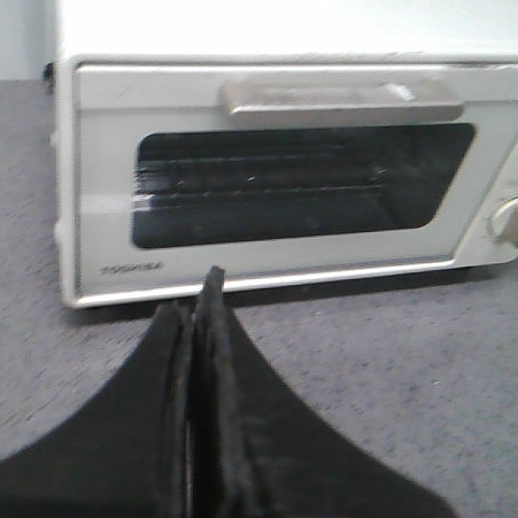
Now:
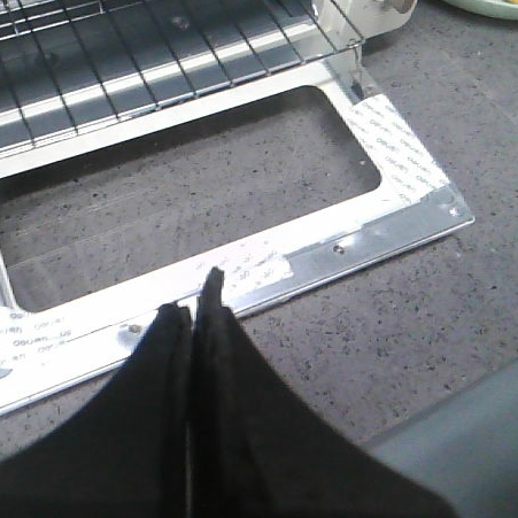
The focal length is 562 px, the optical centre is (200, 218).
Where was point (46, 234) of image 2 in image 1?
hidden
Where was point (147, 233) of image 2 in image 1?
hidden
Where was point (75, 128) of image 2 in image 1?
hidden
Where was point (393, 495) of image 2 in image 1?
on the gripper
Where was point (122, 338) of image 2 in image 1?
hidden
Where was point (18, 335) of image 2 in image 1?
hidden
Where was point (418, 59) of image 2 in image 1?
out of view
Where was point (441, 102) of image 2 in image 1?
out of view
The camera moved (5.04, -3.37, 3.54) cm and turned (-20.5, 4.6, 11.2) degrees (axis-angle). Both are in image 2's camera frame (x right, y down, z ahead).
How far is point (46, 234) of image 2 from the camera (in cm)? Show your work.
In image 1: hidden, so can't triangulate
Estimated depth: about 34.7 cm
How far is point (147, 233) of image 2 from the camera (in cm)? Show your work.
In image 1: hidden, so can't triangulate
Estimated depth: about 34.9 cm
